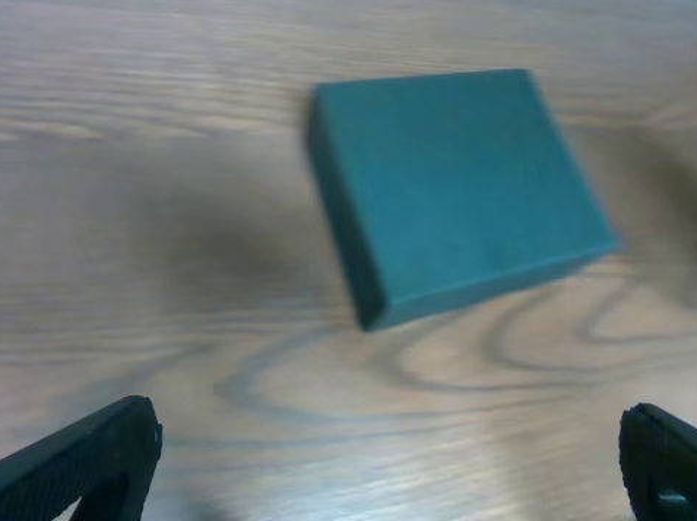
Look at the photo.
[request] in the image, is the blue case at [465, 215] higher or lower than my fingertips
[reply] higher
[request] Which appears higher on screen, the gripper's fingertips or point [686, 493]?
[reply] the gripper's fingertips
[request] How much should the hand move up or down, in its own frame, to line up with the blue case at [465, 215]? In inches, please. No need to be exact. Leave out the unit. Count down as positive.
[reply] 2
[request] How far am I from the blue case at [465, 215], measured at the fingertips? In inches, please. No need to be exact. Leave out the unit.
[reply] 10
